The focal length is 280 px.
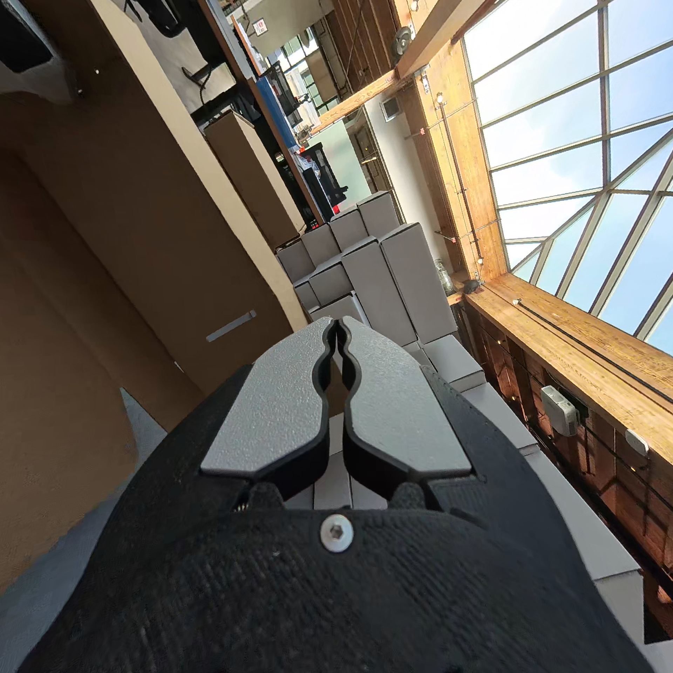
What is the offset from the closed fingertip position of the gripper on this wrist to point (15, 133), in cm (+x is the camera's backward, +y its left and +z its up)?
(-1.0, 17.6, 10.4)

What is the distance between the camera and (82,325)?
0.512ft

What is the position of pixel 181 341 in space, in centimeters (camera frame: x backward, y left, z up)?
(-19.8, 10.9, -0.4)

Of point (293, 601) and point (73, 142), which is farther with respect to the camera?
point (73, 142)

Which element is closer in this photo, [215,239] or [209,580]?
[209,580]

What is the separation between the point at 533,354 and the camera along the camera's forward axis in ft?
16.13

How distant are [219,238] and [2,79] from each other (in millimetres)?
96

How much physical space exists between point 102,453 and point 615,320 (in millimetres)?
6609

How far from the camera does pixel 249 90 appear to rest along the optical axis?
1434 mm

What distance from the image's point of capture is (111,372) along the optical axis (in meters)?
0.16

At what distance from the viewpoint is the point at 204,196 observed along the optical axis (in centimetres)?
16.4

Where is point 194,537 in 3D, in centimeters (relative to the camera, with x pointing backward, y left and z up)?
(-4.9, 2.5, -3.5)

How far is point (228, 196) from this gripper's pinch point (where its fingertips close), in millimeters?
93

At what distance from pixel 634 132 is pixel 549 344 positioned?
3.31 meters

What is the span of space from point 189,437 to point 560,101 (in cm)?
697.2

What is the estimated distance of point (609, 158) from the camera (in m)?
4.54

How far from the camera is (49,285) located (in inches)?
5.91

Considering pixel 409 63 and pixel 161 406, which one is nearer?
pixel 161 406

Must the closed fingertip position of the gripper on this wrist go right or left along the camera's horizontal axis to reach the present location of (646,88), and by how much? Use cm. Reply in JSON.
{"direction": "right", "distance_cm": 422.8}

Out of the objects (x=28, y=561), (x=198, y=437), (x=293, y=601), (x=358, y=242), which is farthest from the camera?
(x=358, y=242)

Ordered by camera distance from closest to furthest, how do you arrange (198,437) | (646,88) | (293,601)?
(293,601)
(198,437)
(646,88)

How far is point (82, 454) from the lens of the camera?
14.6 cm

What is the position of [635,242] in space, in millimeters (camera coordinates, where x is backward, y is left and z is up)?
(-4386, -4647, 1457)

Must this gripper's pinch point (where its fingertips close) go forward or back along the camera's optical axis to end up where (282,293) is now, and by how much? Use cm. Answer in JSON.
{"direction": "forward", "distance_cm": 2.9}

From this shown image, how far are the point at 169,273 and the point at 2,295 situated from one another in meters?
0.07

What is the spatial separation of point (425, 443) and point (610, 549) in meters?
0.27

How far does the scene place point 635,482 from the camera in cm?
434.2
